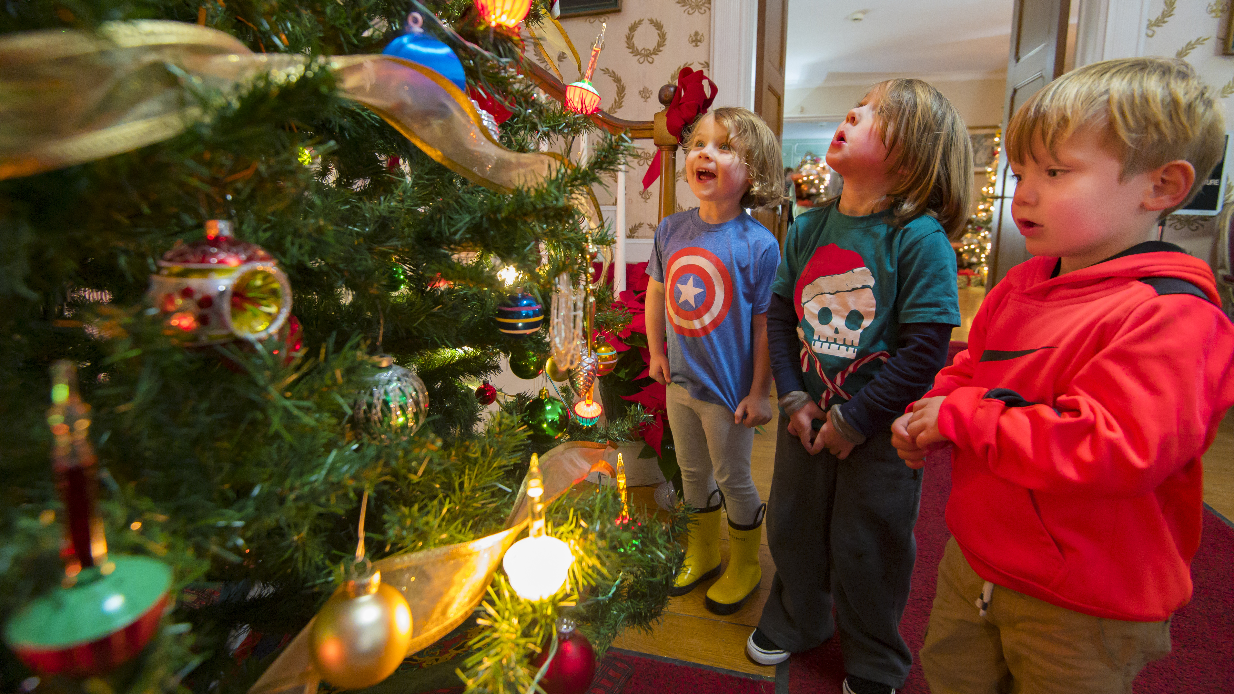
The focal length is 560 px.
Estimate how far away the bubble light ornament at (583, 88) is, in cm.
101.1
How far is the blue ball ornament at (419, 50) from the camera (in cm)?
50.2
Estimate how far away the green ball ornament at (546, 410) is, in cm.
81.8
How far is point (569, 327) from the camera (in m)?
0.584
